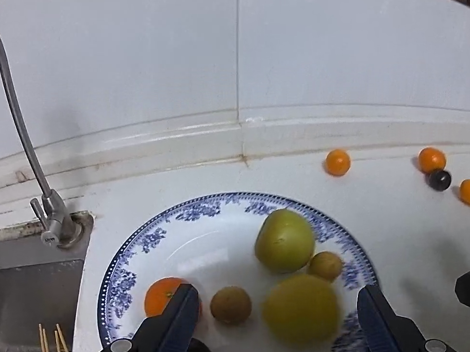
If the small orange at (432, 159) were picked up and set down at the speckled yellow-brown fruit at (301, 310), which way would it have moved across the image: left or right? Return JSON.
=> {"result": "left"}
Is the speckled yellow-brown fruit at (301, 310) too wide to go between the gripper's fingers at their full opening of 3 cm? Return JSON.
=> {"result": true}
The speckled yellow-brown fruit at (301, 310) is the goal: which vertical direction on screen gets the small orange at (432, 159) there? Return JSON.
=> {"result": "down"}
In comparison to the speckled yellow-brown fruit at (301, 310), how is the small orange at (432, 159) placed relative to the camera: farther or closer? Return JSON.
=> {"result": "farther"}
